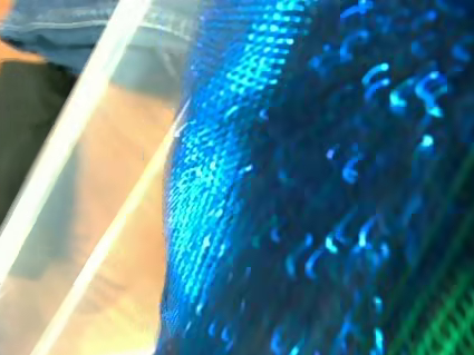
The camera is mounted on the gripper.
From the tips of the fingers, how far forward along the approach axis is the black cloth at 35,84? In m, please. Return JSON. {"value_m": 0.258}
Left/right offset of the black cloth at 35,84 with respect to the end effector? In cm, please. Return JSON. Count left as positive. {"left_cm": 20.6}
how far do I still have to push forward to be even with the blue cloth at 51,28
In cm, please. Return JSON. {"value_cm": 19.1}
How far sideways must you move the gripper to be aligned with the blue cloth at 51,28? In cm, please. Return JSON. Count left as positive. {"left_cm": 14.3}
